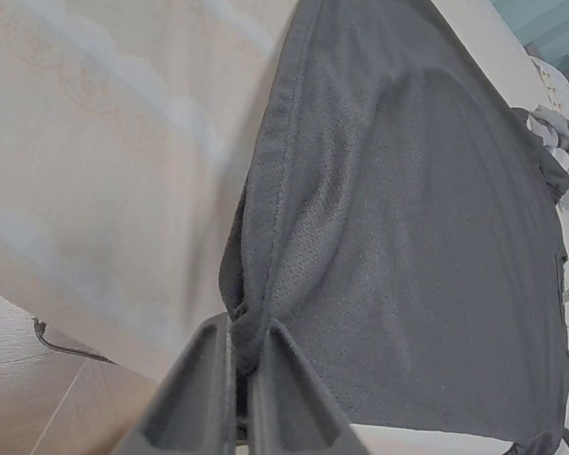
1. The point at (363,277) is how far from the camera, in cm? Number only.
17.2
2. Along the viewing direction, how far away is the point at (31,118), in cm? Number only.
8.9
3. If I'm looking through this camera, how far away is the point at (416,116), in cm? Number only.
24.0
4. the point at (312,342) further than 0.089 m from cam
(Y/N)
Y
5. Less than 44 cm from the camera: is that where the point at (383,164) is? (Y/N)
Y
